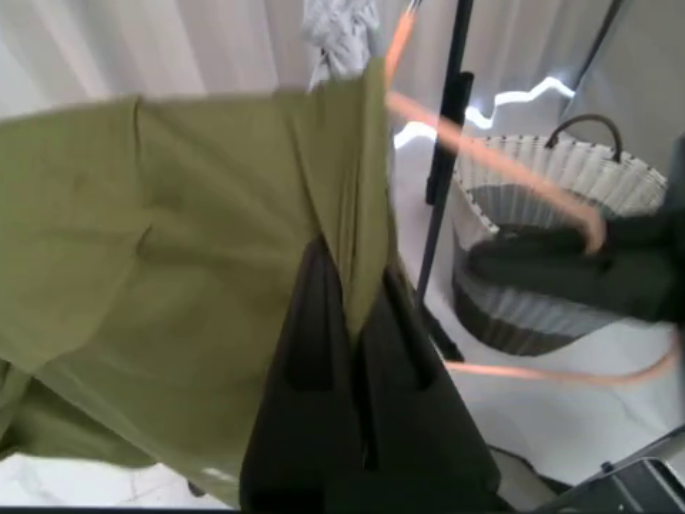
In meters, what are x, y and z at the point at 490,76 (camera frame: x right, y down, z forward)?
(0.534, -0.659, 1.750)

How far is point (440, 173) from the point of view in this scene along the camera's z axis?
0.91 m

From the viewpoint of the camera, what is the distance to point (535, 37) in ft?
5.60

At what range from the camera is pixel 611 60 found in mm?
1578

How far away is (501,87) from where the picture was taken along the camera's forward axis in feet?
6.01

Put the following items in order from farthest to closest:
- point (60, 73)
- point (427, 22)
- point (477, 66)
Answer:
point (477, 66) > point (427, 22) > point (60, 73)

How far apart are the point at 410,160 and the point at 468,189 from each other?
20.59 inches

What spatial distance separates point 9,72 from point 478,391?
4.499 feet

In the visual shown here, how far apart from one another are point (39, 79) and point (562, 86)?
1758 mm

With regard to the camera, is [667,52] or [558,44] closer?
[667,52]

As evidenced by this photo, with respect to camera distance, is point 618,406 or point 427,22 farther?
point 427,22

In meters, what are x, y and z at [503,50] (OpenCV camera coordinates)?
(0.556, -0.721, 1.678)

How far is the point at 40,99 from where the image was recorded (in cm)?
107.8

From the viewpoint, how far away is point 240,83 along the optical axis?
1.28 metres

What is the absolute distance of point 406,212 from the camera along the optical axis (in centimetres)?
154.6

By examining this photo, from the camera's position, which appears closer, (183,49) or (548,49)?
(183,49)

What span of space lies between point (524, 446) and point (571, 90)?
4.371 feet

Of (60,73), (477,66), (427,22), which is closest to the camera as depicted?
(60,73)

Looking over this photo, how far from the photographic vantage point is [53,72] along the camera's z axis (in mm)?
1044

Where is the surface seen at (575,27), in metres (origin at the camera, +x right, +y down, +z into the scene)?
(0.803, -0.794, 1.682)

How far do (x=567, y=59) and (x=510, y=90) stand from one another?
8.26 inches

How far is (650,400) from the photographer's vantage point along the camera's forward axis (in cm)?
120.1

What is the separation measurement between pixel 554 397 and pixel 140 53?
133.5 cm
